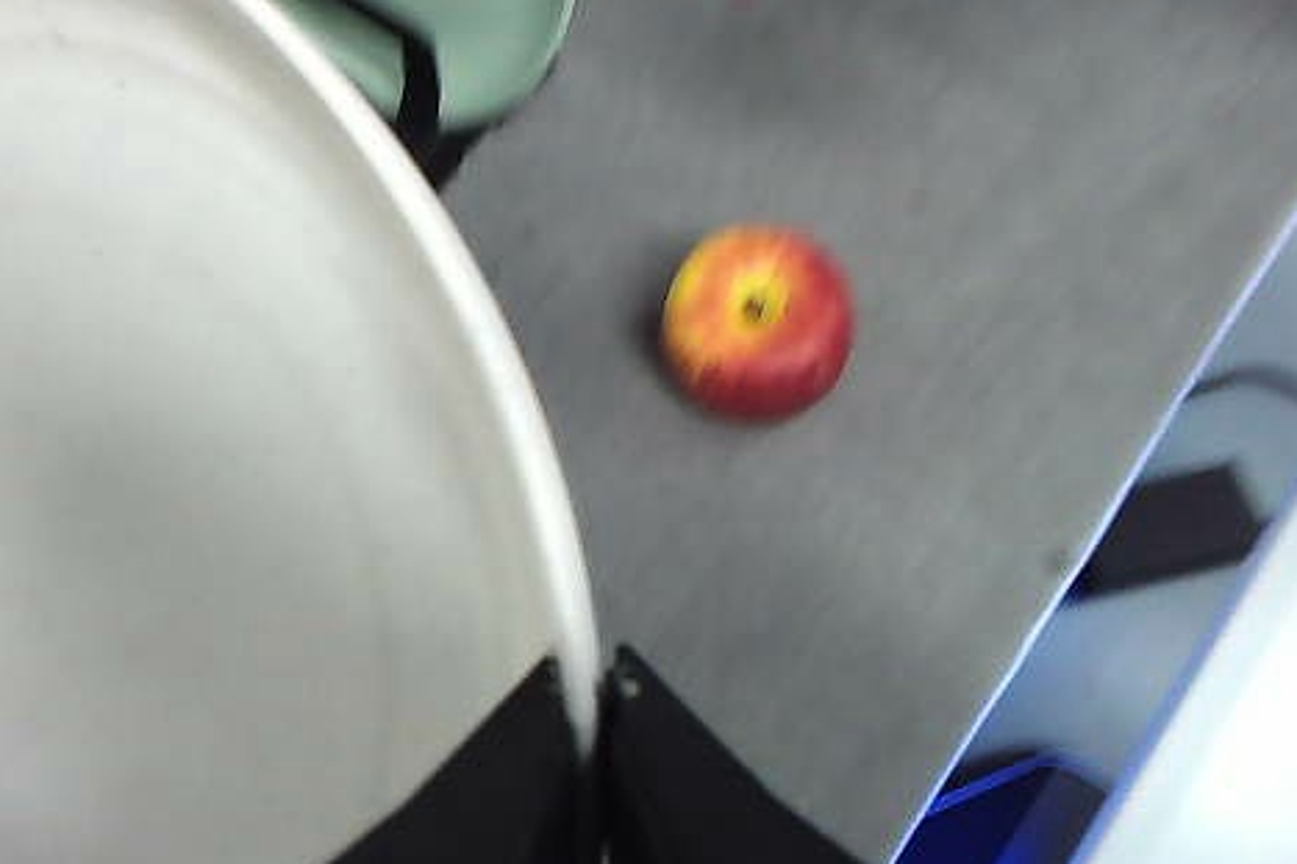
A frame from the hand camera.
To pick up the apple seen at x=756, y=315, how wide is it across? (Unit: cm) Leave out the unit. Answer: 7
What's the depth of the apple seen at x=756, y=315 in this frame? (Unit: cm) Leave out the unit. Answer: 47
